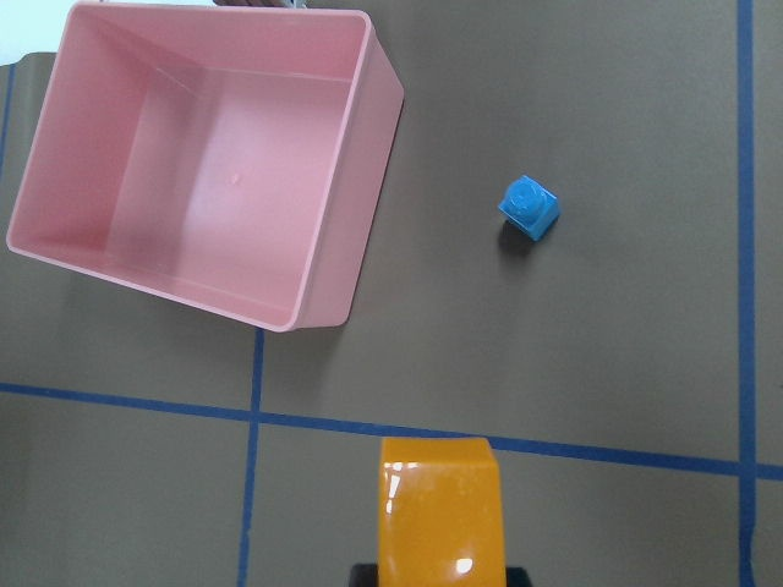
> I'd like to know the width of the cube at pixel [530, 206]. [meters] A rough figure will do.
0.04 meters
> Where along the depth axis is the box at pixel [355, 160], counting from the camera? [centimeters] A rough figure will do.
43 centimeters
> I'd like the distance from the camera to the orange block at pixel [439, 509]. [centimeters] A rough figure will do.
14 centimeters
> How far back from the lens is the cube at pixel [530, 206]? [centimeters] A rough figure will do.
40 centimeters
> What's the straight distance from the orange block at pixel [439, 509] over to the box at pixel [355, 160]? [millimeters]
334 millimeters
